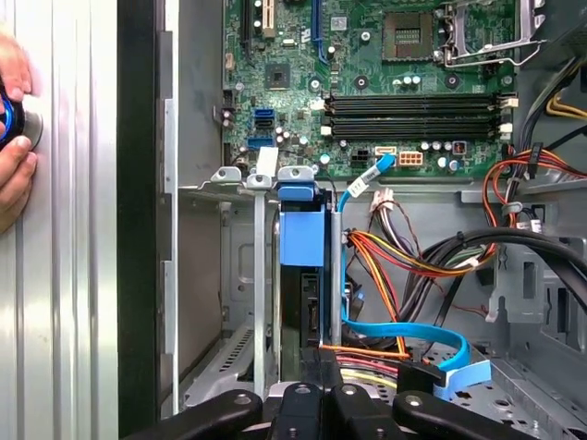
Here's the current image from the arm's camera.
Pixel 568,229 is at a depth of 23 cm.
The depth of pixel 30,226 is 36 cm.
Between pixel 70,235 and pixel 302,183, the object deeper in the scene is pixel 70,235.
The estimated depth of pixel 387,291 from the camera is 26 cm.
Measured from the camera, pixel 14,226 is 37 cm away.
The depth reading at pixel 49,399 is 36 cm.
